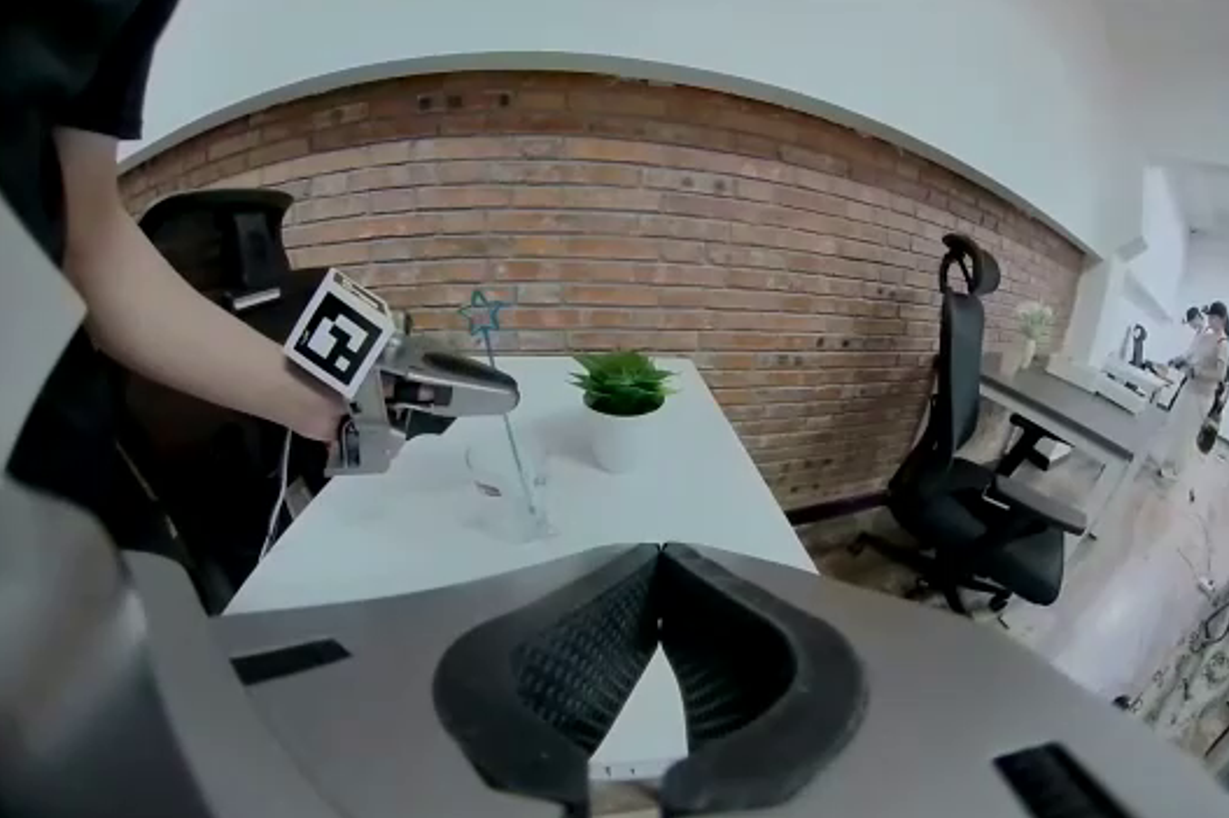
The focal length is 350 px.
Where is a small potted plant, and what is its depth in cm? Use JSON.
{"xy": [623, 385], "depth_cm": 44.0}
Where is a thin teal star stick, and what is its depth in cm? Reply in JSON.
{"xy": [483, 315], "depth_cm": 84.0}
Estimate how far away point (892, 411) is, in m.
1.280
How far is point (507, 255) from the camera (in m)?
0.800
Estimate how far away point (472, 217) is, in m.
0.750
